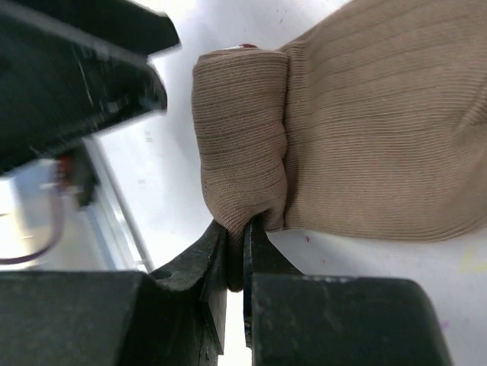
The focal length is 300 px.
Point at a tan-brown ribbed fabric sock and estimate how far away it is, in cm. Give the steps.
Location: (348, 131)
Opposite edges: (326, 19), (379, 237)
Apparent size = √((379 - 326)² + (237 - 19)²) = 224 px
Real size ≈ 8.3 cm
Depth = focal length · real size / apparent size = 300 · 8.3 / 224 = 11.1 cm
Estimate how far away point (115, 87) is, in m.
0.077
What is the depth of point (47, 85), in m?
0.072
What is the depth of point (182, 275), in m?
0.072
